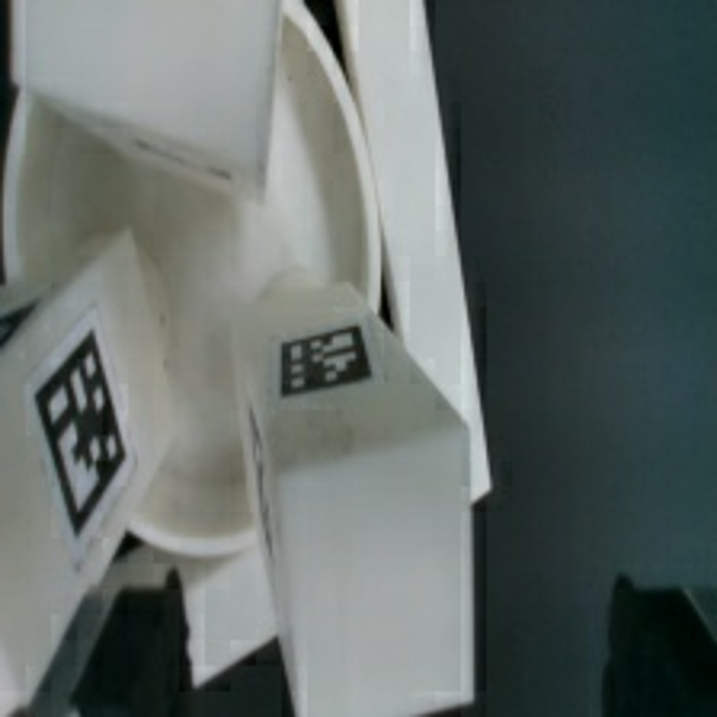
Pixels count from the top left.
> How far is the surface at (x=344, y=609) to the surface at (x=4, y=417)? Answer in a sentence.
They're about 67 mm apart.
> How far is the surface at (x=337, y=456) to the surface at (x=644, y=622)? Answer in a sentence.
They're about 49 mm apart.
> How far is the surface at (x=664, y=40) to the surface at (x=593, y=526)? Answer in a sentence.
They're about 110 mm apart.
